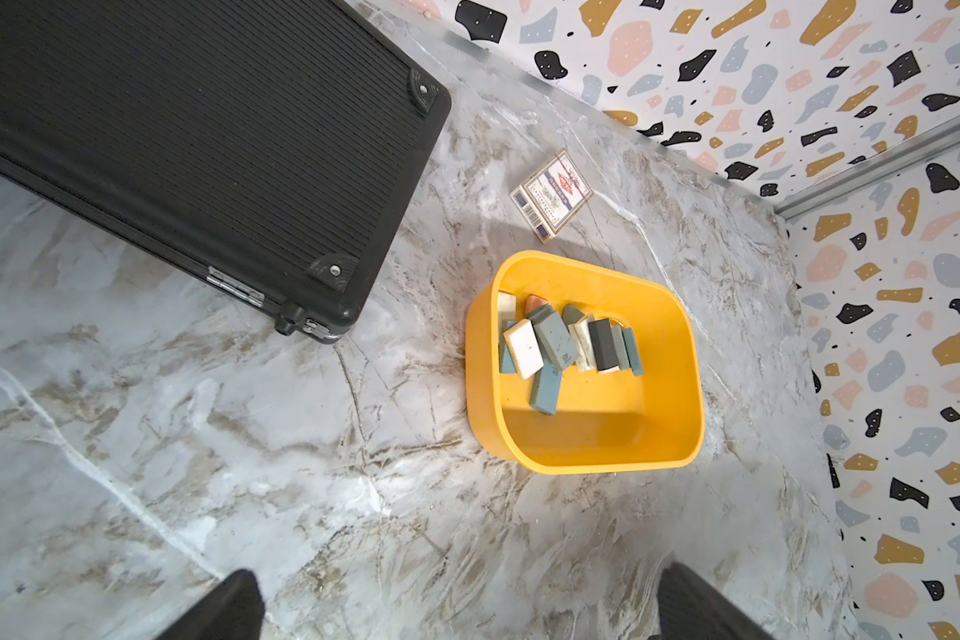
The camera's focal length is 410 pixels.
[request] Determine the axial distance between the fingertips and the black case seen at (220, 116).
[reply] About 0.203 metres.
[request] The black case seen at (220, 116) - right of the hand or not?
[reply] No.
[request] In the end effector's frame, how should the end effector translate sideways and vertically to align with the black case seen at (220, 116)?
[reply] Left: 0.137 metres, up: 0.099 metres.
